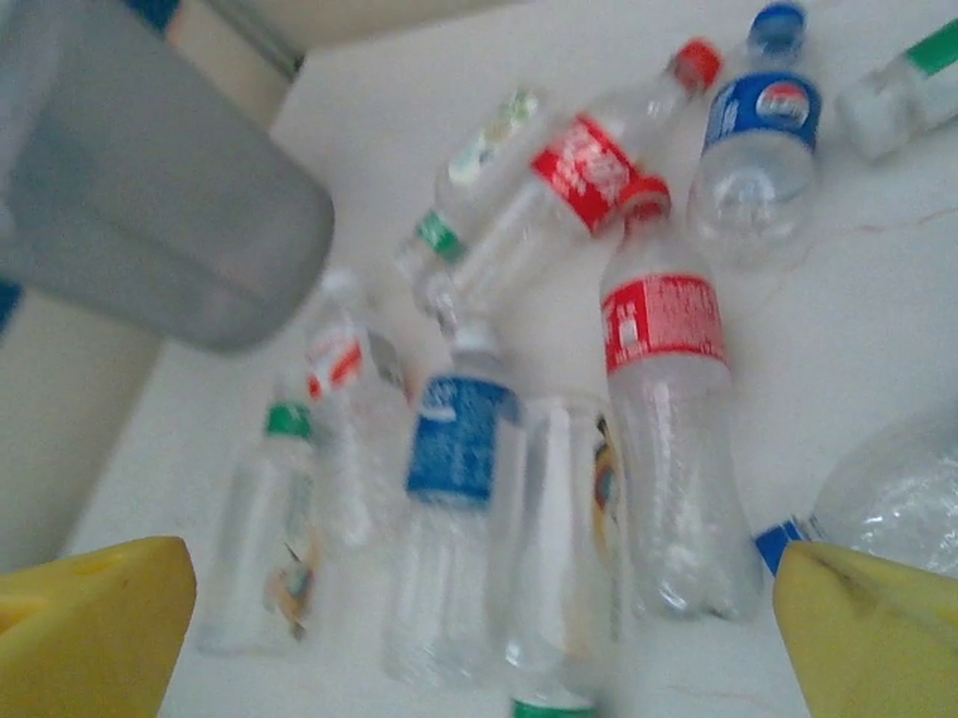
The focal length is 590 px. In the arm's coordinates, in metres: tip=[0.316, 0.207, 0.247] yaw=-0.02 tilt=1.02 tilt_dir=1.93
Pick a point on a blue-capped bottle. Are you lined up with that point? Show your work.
Blue-capped bottle: pixel (753, 186)
Where the gripper would land, going straight down: (720, 613)
Gap right in the image ≈ 0.050 m
Gap up in the image ≈ 0.195 m
Image right, in the arm's axes = (cos(yaw), sin(yaw)) = (cos(-0.02), sin(-0.02)) = (1.000, -0.020)
Image up, in the arm's axes = (-sin(yaw), cos(yaw)) = (0.020, 1.000)
Move = gap right * image right + gap up * image up = 0.050 * (1.000, -0.020) + 0.195 * (0.020, 1.000) = (0.054, 0.194) m
Goal = tip + move = (0.316, 0.207) + (0.054, 0.194) = (0.370, 0.401) m
Length of the move = sqrt(0.054^2 + 0.194^2) = 0.201 m
Lined up (within 0.02 m)? 0.201 >= 0.02, so no
